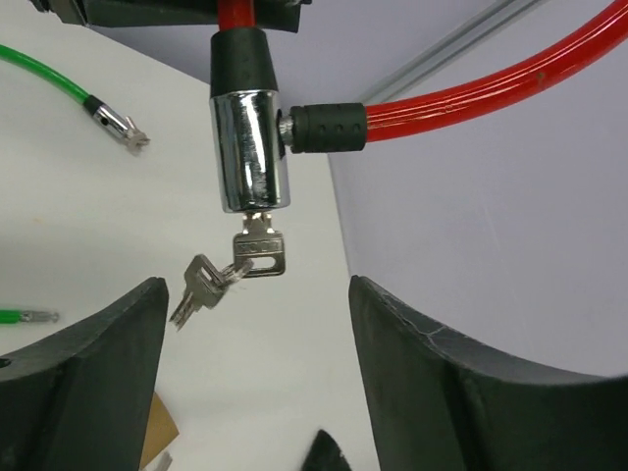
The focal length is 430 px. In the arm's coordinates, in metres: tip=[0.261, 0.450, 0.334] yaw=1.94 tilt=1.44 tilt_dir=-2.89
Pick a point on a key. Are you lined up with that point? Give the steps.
Key: pixel (257, 242)
Where the gripper would land if lowered vertically: (258, 284)
Offset right in the picture ≈ -0.011 m
Offset up in the picture ≈ 0.007 m
Picture right, in the arm's axes = (cos(yaw), sin(yaw)) = (cos(1.94), sin(1.94)) = (-0.361, 0.933)
Picture up, in the arm's axes = (-sin(yaw), cos(yaw)) = (-0.933, -0.361)
Move = offset right × picture right + offset up × picture up = -0.011 × (-0.361, 0.933) + 0.007 × (-0.933, -0.361) = (-0.003, -0.013) m
Target = tip + move = (0.261, 0.450) + (-0.003, -0.013) = (0.258, 0.437) m
Length of the move = √((-0.003)² + (-0.013)²) = 0.013 m
Lined up (within 0.02 m)? 0.013 < 0.02, so yes
